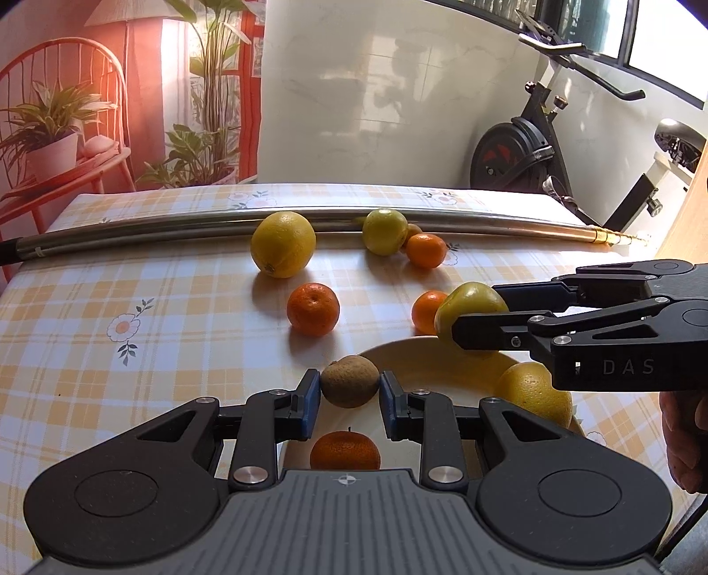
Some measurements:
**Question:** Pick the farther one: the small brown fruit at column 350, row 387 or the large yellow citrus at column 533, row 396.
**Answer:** large yellow citrus

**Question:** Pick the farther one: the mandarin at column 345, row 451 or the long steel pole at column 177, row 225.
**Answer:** long steel pole

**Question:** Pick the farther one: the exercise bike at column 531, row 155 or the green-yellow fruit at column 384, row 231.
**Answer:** exercise bike

